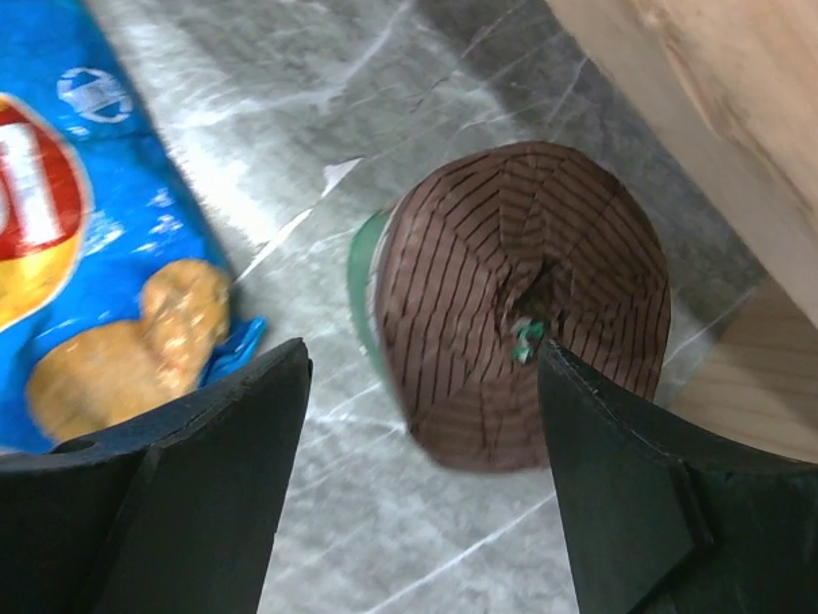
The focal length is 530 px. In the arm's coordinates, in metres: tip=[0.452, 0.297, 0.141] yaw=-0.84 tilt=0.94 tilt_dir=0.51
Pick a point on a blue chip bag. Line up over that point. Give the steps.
Blue chip bag: pixel (97, 212)
Going straight down, the gripper lands at: (406, 348)
Gap right in the picture ≈ -0.108 m
Gap up in the picture ≈ 0.050 m
Picture right, in the arm's axes = (cos(yaw), sin(yaw)) = (cos(-0.84), sin(-0.84)) = (0.667, -0.745)
Picture up, in the arm's axes = (-sin(yaw), cos(yaw)) = (0.745, 0.667)
Move = gap right × picture right + gap up × picture up = -0.108 × (0.667, -0.745) + 0.050 × (0.745, 0.667) = (-0.035, 0.114) m
Target = tip + move = (0.452, 0.297) + (-0.035, 0.114) = (0.417, 0.411) m
Length of the move = √((-0.035)² + 0.114²) = 0.119 m
Lined up to begin with (within 0.02 m)? 0.119 ≥ 0.02, so no
